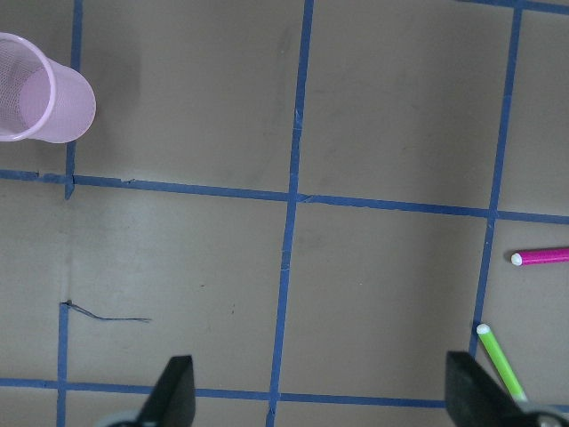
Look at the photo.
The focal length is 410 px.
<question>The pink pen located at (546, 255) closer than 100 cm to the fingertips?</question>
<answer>Yes</answer>
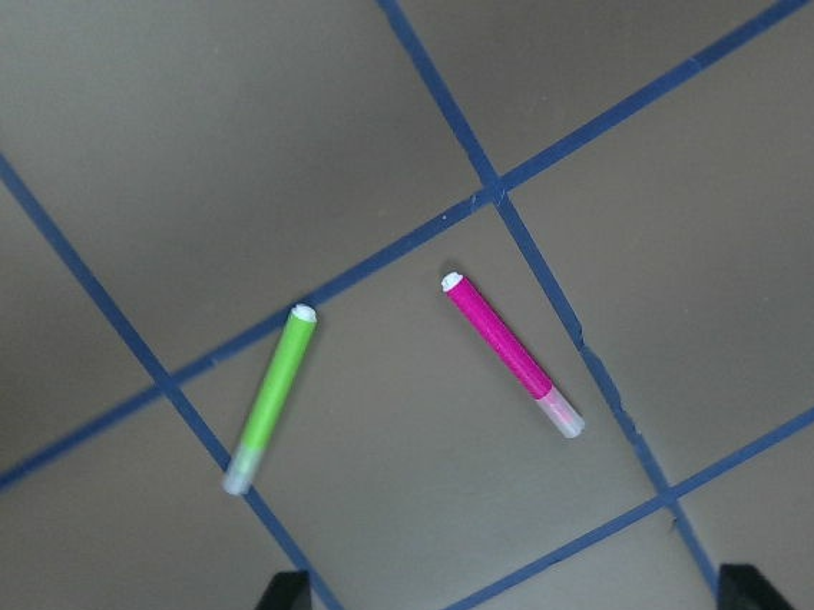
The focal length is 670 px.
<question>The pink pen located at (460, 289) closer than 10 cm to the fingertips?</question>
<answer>No</answer>
